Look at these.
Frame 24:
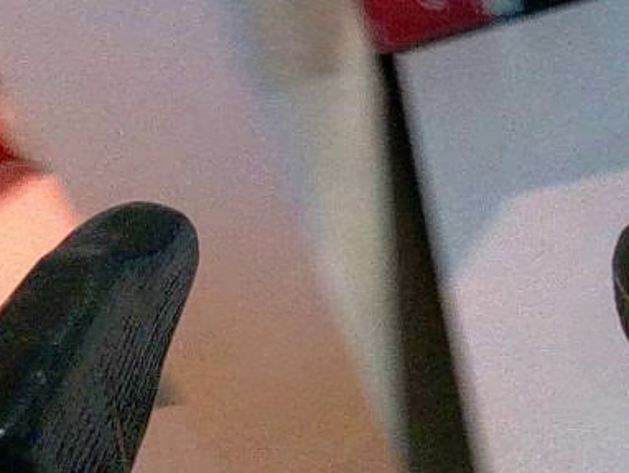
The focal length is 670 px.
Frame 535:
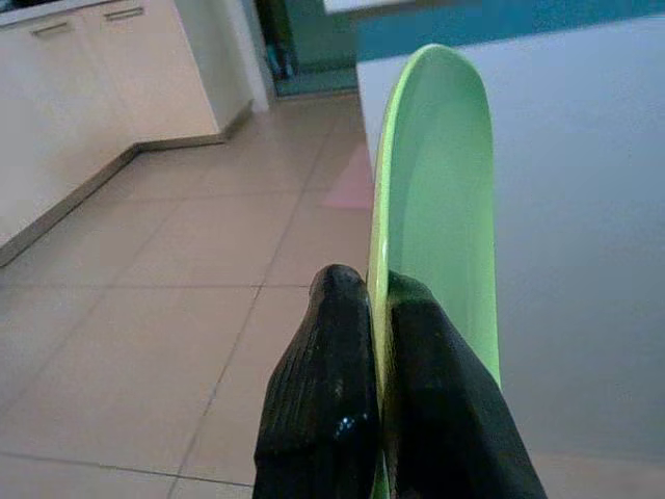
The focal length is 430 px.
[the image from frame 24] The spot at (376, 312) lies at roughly 36.1 cm from the camera.
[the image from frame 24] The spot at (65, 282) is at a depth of 7.5 cm.
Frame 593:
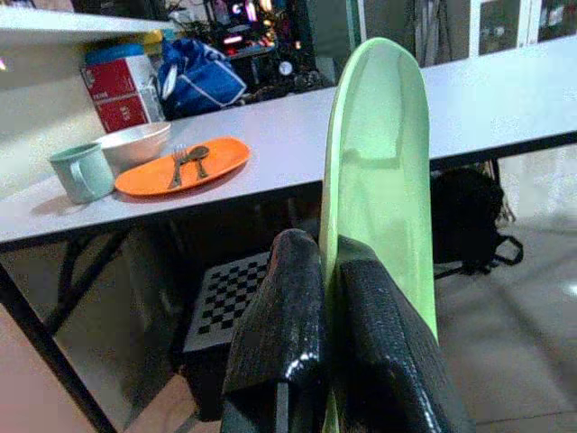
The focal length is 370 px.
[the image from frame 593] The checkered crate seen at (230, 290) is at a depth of 105.5 cm.
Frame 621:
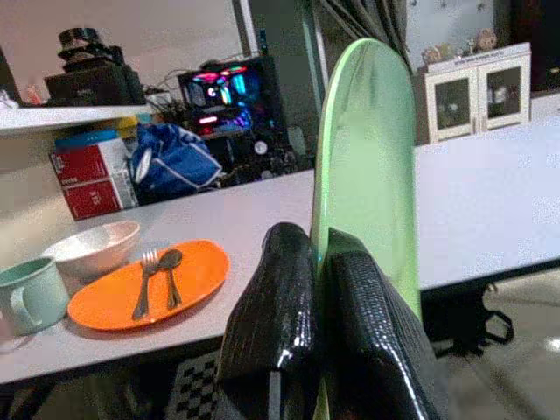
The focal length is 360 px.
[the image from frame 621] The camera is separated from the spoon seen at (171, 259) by 56.2 cm.
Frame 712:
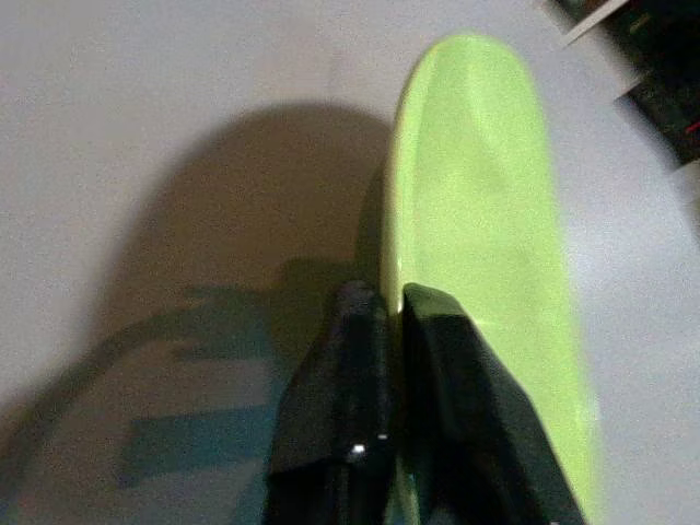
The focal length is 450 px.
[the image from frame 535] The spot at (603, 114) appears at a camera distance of 35.5 cm.
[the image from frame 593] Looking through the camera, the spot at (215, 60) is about 117.8 cm away.
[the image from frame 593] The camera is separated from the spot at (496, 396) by 85.7 cm.
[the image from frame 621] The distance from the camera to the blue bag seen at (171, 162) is 110.3 cm.
